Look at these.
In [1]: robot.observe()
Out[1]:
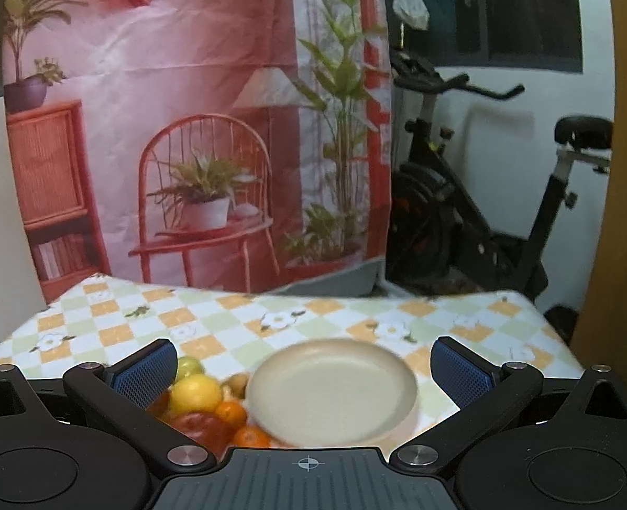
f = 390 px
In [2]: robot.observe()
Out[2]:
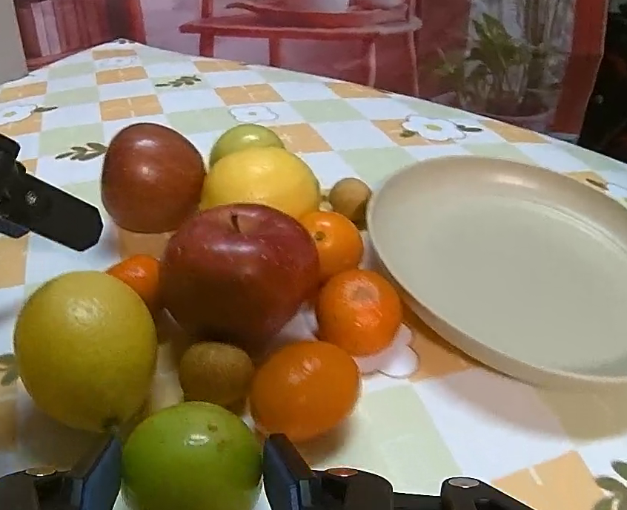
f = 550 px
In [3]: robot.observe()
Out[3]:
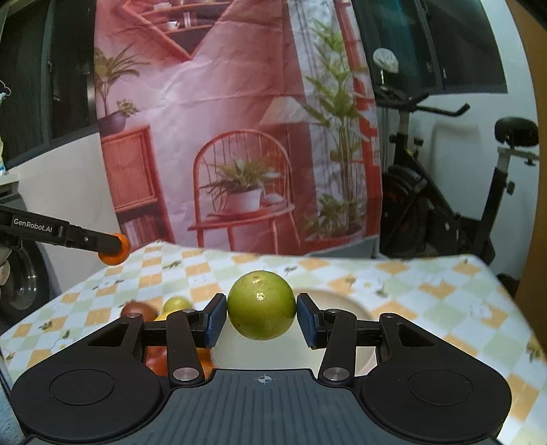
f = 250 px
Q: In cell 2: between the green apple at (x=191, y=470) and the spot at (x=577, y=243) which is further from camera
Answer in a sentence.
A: As for the green apple at (x=191, y=470) and the spot at (x=577, y=243), the farther away is the spot at (x=577, y=243).
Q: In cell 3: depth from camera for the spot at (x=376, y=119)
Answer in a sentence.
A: The camera sees the spot at (x=376, y=119) at a depth of 3.6 feet.
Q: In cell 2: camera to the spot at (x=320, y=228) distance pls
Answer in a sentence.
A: Relative to the camera, the spot at (x=320, y=228) sits at a depth of 0.9 feet.
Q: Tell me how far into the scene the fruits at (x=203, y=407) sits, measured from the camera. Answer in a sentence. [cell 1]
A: Looking through the camera, the fruits at (x=203, y=407) is about 1.3 feet away.
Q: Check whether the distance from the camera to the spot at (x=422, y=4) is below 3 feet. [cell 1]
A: no
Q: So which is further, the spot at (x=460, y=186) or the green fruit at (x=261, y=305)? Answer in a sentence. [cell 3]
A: When the spot at (x=460, y=186) and the green fruit at (x=261, y=305) are compared by camera distance, the farther is the spot at (x=460, y=186).
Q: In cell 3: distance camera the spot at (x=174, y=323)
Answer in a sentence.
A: The spot at (x=174, y=323) has a depth from the camera of 0.3 feet.
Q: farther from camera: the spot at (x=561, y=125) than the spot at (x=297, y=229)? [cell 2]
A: yes
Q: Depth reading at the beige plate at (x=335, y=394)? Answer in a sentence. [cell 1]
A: In camera coordinates, the beige plate at (x=335, y=394) has a depth of 1.5 feet.
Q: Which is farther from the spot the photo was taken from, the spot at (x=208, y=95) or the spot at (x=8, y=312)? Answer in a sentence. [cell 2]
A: Of the spot at (x=208, y=95) and the spot at (x=8, y=312), the camera is farther from the spot at (x=208, y=95).
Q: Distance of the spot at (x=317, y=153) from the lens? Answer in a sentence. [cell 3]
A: The spot at (x=317, y=153) appears at a camera distance of 3.5 feet.
